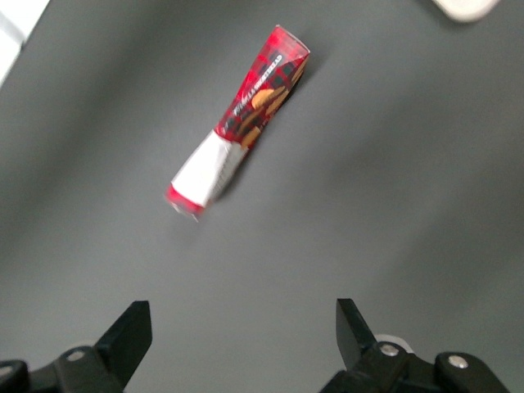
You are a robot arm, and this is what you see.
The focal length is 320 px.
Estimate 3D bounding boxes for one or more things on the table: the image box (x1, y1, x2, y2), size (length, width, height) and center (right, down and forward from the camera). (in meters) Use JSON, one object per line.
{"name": "red snack packet", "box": [165, 25, 309, 219], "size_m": [0.203, 0.046, 0.109], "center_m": [-0.026, -0.076, 0.360]}

